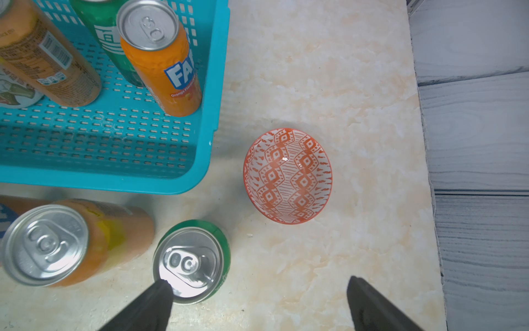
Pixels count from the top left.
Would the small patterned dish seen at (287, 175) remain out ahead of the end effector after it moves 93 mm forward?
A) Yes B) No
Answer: A
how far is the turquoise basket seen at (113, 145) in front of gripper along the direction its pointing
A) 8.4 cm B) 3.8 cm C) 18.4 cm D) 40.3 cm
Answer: C
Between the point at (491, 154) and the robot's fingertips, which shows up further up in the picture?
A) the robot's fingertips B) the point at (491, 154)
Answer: B
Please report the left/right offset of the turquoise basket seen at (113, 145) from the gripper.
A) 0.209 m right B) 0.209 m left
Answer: B
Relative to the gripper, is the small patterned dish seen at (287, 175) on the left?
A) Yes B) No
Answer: B
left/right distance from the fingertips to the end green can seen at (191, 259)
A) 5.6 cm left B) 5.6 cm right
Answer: A
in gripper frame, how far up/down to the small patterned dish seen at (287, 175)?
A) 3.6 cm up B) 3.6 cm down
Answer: B
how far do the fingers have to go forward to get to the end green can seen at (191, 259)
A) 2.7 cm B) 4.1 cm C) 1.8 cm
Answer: B
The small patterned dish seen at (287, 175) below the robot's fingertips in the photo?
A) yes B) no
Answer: B
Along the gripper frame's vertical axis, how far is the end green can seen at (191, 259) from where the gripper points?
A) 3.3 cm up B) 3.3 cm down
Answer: B
